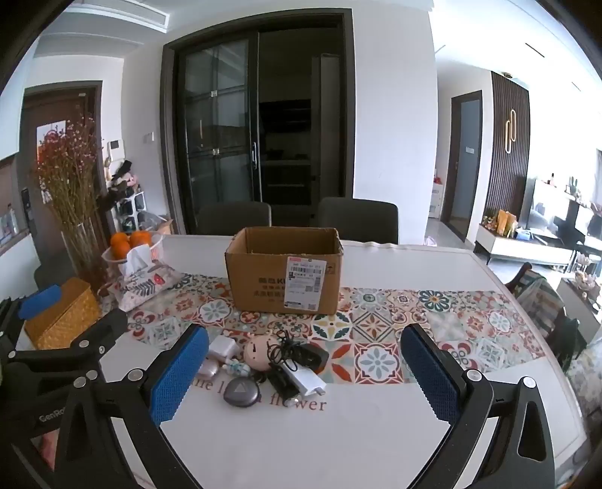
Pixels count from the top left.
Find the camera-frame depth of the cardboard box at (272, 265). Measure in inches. That's 17.7 in.
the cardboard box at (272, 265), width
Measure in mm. Something like 232 mm.
